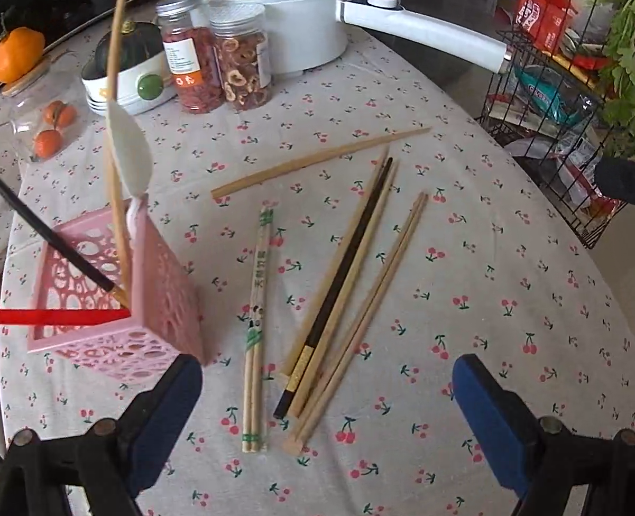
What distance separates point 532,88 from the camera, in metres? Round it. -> approx. 0.34 m
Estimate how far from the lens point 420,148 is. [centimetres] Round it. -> approx. 31 cm
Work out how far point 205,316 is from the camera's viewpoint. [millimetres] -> approx. 222 mm
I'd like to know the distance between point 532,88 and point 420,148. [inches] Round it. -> approx. 10 in
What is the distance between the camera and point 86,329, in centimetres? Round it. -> approx. 12 cm
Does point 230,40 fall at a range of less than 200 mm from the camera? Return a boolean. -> false
